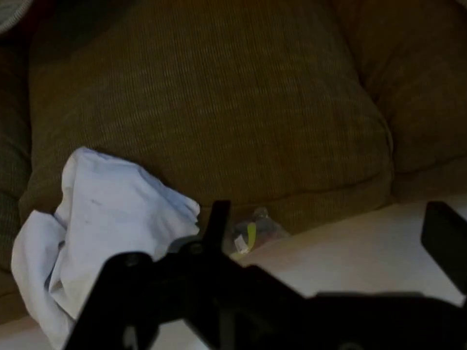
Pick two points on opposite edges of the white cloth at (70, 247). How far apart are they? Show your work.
True size: about 21.7 cm
Edges: (20, 290), (153, 177)
Size in the image = sqrt((153 - 20)^2 + (290 - 177)^2) = 175 px
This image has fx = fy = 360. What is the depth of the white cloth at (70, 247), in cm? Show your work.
Depth = focal length * true size / size in the image = 360 * 21.7 / 175 = 44.6 cm
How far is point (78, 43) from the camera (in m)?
0.536
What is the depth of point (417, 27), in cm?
53.8
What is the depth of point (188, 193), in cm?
48.2
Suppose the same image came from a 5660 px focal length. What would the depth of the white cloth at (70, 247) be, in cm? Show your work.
Depth = focal length * true size / size in the image = 5660 * 21.7 / 175 = 701.8 cm
